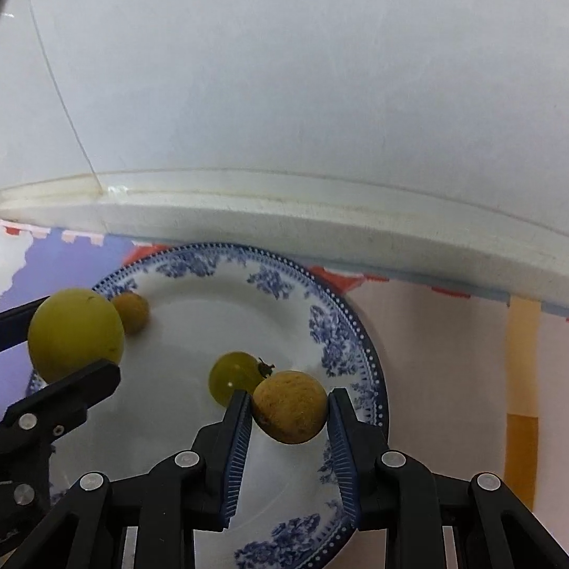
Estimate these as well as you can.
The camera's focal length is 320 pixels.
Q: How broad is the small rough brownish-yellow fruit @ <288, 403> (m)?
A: About 0.025 meters.
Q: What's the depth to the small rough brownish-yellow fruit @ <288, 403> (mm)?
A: About 100 millimeters.
